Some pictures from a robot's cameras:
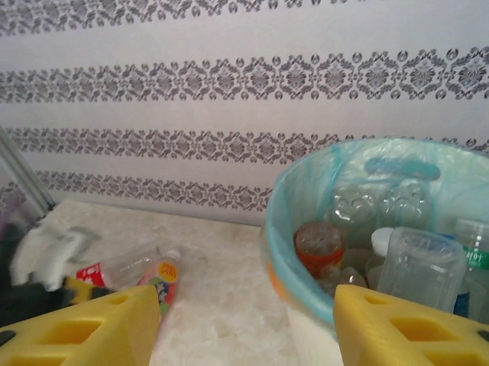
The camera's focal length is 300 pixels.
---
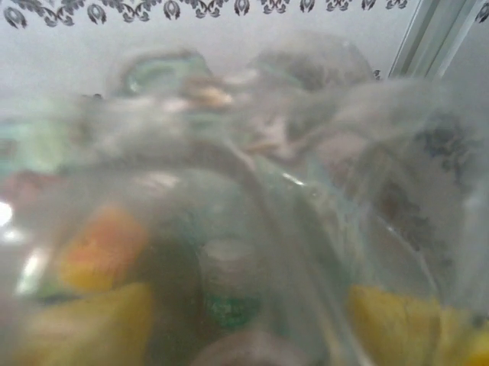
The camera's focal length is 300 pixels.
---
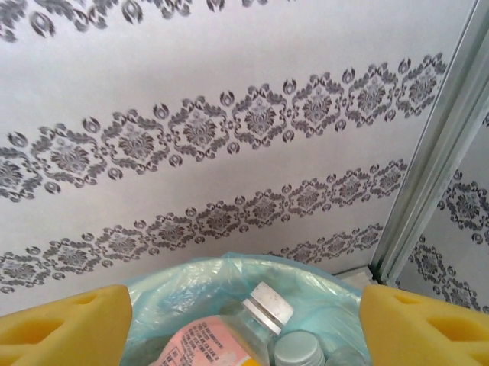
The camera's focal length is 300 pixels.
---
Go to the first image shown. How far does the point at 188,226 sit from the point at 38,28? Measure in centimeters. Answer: 49.2 cm
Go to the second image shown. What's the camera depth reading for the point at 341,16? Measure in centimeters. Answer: 28.2 cm
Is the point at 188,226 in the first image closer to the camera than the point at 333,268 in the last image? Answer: no
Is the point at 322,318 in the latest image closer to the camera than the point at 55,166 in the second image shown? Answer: no
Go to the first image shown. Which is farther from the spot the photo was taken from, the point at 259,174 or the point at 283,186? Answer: the point at 259,174
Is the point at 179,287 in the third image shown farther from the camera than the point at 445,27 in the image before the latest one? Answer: no
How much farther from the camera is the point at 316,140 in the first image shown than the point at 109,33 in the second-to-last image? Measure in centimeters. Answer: 28.3 cm
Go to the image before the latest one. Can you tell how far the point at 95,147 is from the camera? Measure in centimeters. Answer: 17.8 cm
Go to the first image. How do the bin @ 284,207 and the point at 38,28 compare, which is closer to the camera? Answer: the bin @ 284,207
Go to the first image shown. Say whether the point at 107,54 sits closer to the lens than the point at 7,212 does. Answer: yes
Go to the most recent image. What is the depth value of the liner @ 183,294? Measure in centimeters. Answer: 23.9 cm
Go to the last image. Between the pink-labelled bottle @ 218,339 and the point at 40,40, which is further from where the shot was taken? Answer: the point at 40,40
